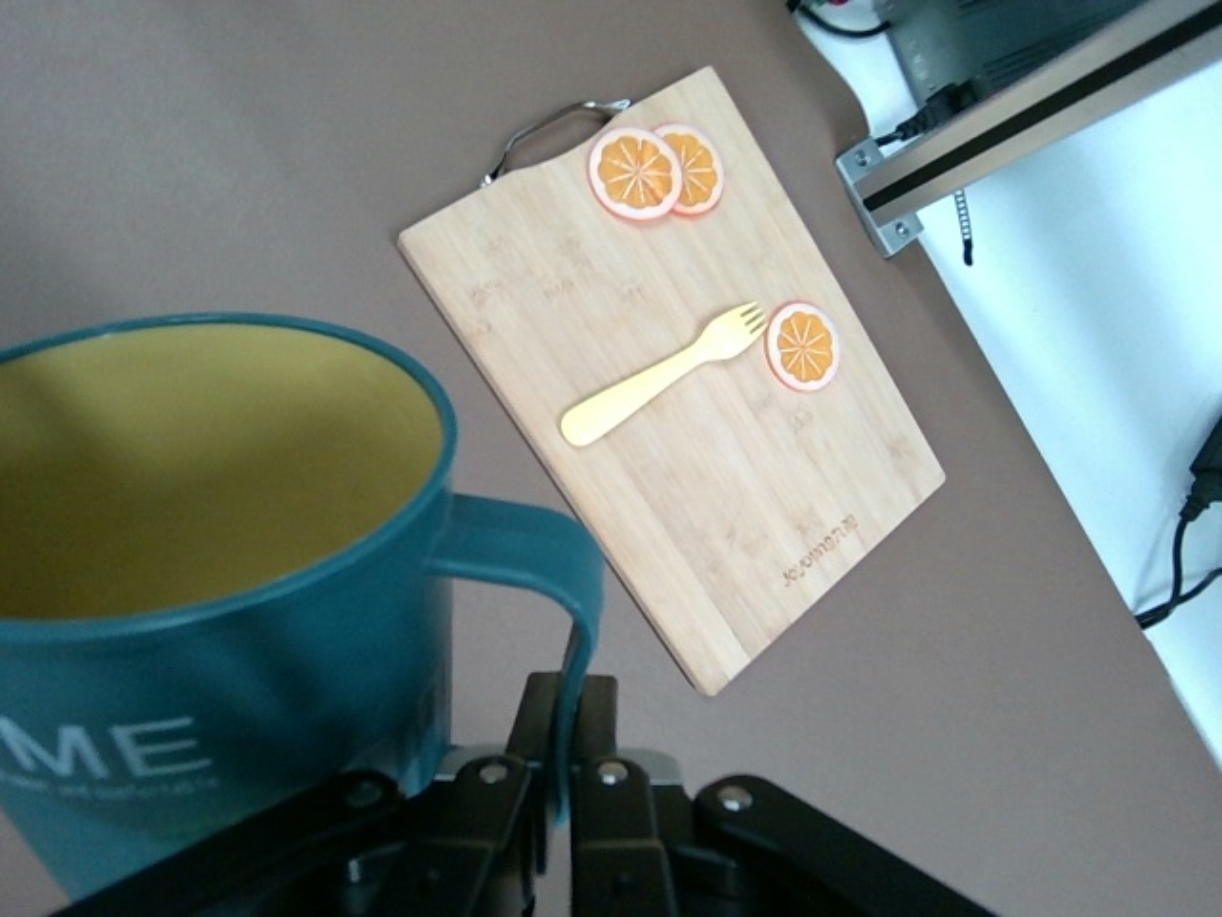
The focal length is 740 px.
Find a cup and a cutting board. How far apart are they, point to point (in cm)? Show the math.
Cup: pixel (239, 533), depth ≈ 16.2 cm
Cutting board: pixel (745, 488), depth ≈ 47.2 cm
Offset across the image ≈ 16.5 cm
Depth offset = 47.2 − 16.2 = 31.0 cm
Total distance = √(offset across the image² + depth offset²) = √(16.5² + 31.0²) = 35.1 cm
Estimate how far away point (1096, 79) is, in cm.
36.3
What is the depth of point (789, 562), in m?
0.482
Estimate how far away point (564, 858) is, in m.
0.283
